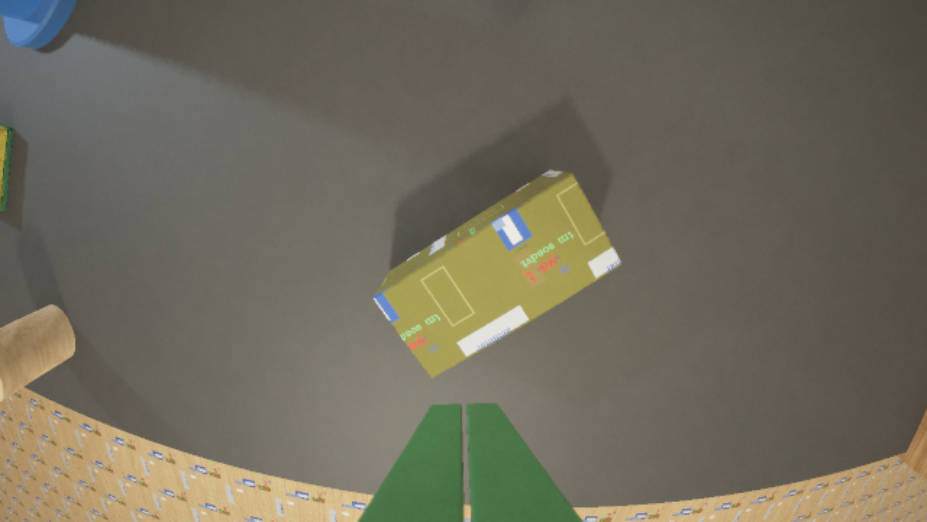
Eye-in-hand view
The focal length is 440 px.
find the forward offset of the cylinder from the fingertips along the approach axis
100mm.
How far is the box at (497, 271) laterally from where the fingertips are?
15mm right.
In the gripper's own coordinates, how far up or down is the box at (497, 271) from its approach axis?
12mm up.
